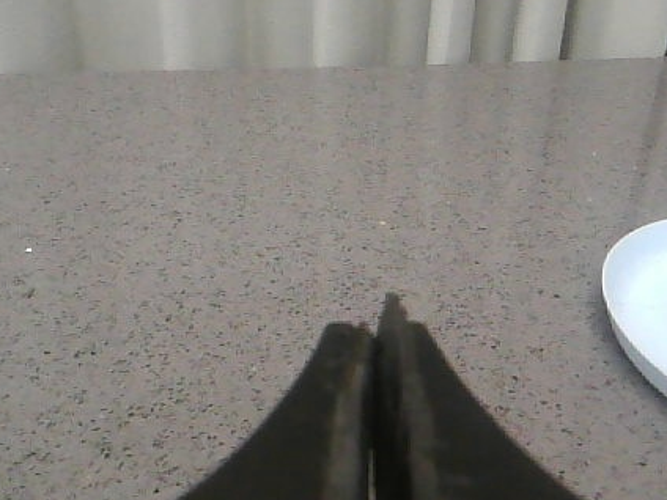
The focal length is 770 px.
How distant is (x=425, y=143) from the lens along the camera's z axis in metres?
0.559

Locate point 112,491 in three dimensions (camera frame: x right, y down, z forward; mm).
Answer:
(-82, 89, 301)

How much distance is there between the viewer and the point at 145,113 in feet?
1.953

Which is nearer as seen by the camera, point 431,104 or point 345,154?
point 345,154

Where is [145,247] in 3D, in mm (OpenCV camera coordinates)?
(-104, -2, 439)

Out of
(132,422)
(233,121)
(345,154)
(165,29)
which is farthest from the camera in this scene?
(165,29)

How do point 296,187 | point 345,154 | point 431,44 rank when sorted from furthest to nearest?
point 431,44, point 345,154, point 296,187

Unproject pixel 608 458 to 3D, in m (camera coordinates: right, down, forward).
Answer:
(0.111, 0.084, 0.314)

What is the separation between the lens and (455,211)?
1.563ft

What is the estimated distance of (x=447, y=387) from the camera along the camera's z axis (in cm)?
9.7

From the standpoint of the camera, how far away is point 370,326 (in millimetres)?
371

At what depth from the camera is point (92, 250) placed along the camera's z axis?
0.437 m

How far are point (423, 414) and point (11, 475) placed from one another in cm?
26.2

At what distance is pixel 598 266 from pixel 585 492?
162mm

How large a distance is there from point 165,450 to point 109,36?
0.464 metres

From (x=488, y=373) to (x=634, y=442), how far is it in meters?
0.068

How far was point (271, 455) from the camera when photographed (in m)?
0.081

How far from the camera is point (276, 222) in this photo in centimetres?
46.3

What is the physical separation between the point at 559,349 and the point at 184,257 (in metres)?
0.205

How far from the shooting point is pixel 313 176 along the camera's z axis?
1.686 feet

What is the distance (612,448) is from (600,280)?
0.122 metres

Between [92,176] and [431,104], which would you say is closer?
[92,176]

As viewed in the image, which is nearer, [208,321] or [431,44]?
[208,321]
